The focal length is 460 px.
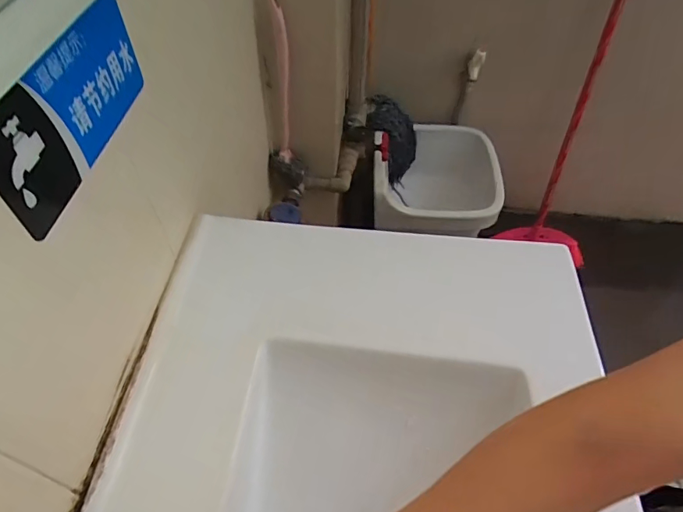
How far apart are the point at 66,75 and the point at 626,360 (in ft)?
5.551

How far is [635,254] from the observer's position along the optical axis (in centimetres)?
151.6

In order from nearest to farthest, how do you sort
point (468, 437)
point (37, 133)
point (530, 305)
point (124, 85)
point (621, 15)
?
point (37, 133) < point (124, 85) < point (468, 437) < point (530, 305) < point (621, 15)

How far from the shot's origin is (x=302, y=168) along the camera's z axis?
982mm

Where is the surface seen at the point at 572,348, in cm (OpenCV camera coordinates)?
(31.1, 12.4, 64.8)

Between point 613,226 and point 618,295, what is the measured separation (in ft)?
0.729

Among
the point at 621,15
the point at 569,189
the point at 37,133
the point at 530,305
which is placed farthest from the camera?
the point at 569,189

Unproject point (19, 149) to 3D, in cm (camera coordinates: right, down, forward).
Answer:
(-20.1, -6.6, 27.3)

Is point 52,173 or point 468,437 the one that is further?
point 468,437

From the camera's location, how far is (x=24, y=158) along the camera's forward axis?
0.277 metres

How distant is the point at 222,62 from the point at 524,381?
2.392ft

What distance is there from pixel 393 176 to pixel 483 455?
1108 millimetres

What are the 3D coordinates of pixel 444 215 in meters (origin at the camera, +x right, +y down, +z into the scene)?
(0.246, -0.100, 1.123)

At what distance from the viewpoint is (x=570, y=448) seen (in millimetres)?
302

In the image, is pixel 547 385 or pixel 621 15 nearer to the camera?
pixel 547 385

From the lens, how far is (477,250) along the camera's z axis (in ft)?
1.886

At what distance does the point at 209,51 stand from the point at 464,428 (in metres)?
0.752

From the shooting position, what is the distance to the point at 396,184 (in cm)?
139.8

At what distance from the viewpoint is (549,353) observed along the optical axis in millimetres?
654

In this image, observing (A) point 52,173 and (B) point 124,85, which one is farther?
(B) point 124,85

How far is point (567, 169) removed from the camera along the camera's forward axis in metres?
1.310

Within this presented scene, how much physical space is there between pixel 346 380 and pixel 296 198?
589 mm

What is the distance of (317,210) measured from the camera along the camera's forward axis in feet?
3.427
